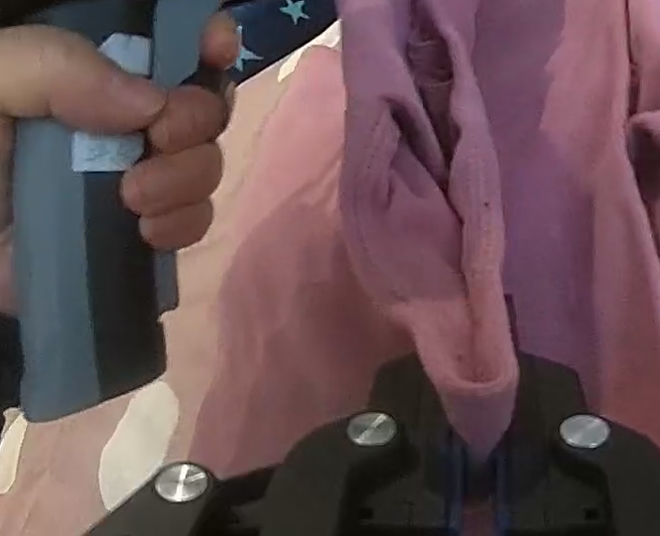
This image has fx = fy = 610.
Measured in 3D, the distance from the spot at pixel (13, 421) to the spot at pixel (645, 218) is 46.6 cm.
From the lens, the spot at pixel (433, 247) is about 11.9 cm away.
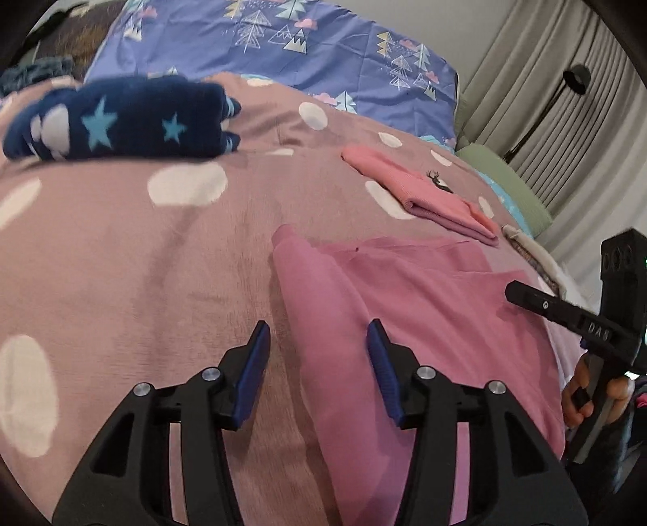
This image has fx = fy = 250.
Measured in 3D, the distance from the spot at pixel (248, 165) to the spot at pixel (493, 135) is 139.3 cm.
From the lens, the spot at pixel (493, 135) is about 96.8 cm away.
